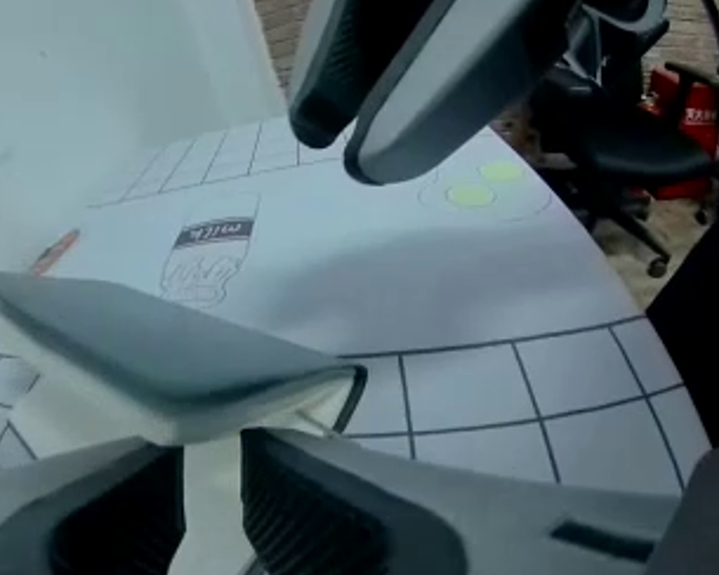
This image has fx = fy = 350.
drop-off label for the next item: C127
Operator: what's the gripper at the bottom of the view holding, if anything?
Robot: nothing visible between its fingers
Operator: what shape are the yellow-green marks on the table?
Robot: round, like ovals
Operator: Give the depth of the spot at 208,481 relative to the camera. Roughly is fine. Spell it out.
Robot: six inches
Operator: What depth would a depth sensor at the camera report for the point at 517,420? Roughly is fine. Spell it out.
Robot: eight inches
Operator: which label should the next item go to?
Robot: C127
Operator: If you measured straight from the point at 517,420 to the spot at 208,481 with a ruler, what would you get? Roughly is fine. Spell it out.
Robot: six inches
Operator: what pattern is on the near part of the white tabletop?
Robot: It has a grid of dark lines forming squares.
Operator: How much farther from the viewer is the point at 156,283 than the point at 522,378? Roughly is fine. Spell it out.
Robot: three inches
